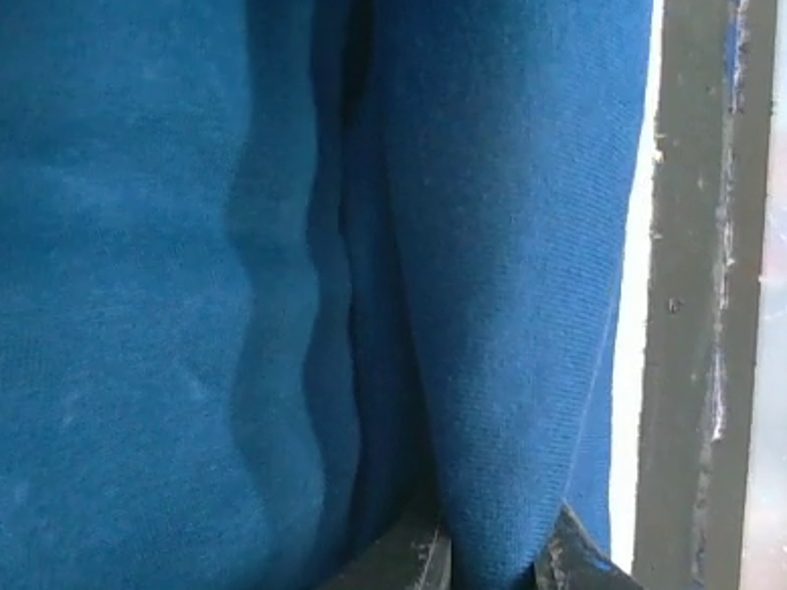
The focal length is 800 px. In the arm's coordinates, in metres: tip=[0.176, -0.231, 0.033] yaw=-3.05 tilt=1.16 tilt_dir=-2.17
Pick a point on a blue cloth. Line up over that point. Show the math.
Blue cloth: pixel (247, 190)
Going straight down, the gripper lands at: (415, 483)
Offset right in the image ≈ -0.041 m
Offset up in the image ≈ 0.052 m
Image right, in the arm's axes = (cos(yaw), sin(yaw)) = (cos(-3.05), sin(-3.05)) = (-0.996, -0.091)
Image up, in the arm's axes = (-sin(yaw), cos(yaw)) = (0.091, -0.996)
Move = offset right * image right + offset up * image up = -0.041 * (-0.996, -0.091) + 0.052 * (0.091, -0.996) = (0.046, -0.048) m
New position = tip + move = (0.176, -0.231) + (0.046, -0.048) = (0.222, -0.279) m
Distance to move = sqrt(0.046^2 + (-0.048)^2) = 0.066 m
Lined up to begin with (within 0.02 m)? 0.066 >= 0.02, so no
